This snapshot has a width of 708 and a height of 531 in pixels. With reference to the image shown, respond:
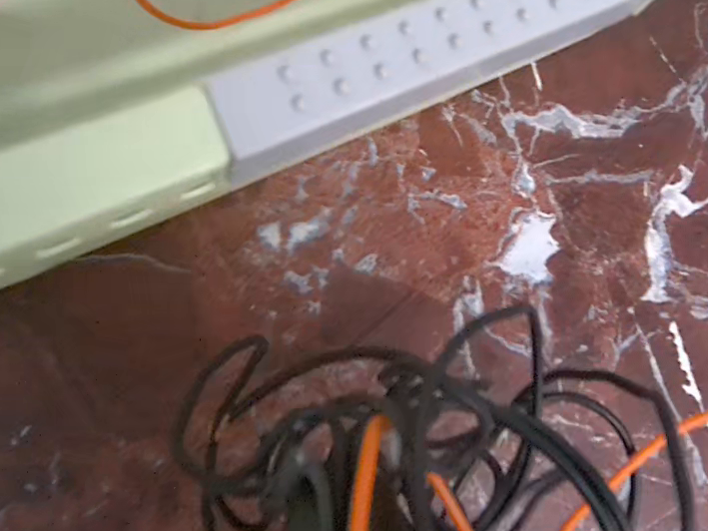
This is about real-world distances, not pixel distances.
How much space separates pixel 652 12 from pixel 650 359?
0.104m

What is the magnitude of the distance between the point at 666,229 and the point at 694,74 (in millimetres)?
52

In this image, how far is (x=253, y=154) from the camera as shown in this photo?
85mm

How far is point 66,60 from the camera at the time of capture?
0.524 feet

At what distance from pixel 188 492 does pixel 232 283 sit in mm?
43

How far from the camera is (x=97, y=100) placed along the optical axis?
16.0cm

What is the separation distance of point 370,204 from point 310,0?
5.6cm

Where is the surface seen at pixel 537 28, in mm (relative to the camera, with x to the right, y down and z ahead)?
(28, -34, 98)

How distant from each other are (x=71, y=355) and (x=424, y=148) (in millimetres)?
100

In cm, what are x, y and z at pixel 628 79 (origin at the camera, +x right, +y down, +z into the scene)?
(8.6, -5.5, 20.4)

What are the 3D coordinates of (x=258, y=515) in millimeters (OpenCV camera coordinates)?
(-21, 50, 160)

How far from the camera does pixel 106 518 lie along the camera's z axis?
0.153 m

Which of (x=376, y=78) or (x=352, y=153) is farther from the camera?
(x=352, y=153)

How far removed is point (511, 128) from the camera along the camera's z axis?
19.1 centimetres

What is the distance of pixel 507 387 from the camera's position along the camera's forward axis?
7.04 inches

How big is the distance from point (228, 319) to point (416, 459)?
0.081 meters

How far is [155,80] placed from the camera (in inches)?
6.47

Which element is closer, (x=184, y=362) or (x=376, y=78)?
(x=376, y=78)

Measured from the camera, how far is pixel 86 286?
0.158m

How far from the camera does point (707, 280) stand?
7.81 inches
